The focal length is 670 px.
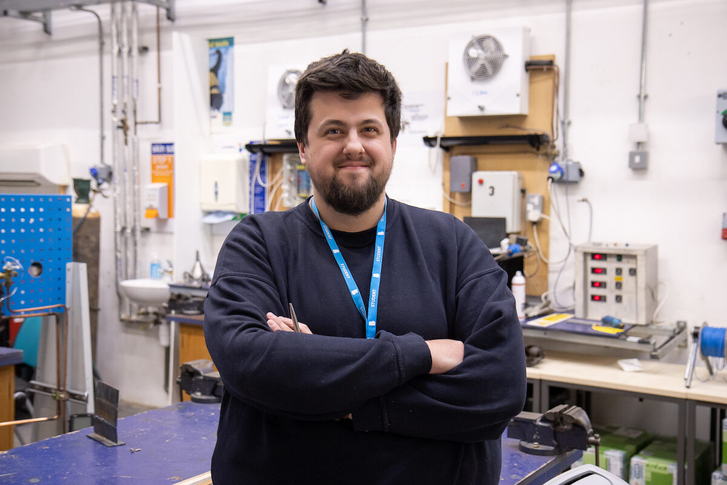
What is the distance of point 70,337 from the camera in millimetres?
3219

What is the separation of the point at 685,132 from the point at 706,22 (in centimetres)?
54

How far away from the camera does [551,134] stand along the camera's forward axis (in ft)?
11.9

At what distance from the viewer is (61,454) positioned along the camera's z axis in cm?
178

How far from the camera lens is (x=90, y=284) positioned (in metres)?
4.95

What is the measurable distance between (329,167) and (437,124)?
9.06 feet

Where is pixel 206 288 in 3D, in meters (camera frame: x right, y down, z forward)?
(-0.99, 0.29, 4.22)

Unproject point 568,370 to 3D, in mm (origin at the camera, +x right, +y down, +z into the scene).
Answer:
(945, 590, 3072)

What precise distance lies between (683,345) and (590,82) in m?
1.44

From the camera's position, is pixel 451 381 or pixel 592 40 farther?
pixel 592 40

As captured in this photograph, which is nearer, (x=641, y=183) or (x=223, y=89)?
(x=641, y=183)

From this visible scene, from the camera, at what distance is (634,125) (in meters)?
3.38

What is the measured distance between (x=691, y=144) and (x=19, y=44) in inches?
199

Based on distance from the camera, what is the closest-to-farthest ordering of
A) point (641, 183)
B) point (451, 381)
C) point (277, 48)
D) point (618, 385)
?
point (451, 381) < point (618, 385) < point (641, 183) < point (277, 48)

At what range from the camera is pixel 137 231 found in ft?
16.1

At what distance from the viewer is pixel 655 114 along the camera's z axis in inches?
134

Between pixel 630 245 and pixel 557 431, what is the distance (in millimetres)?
1745

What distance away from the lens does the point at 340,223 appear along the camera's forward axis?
1393mm

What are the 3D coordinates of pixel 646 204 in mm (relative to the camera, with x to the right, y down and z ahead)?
(1463, -199, 3443)

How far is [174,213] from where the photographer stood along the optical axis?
4.59 metres

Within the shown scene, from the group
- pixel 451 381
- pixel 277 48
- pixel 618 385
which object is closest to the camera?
pixel 451 381

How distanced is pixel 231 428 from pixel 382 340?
34 cm

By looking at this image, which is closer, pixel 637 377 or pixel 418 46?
pixel 637 377
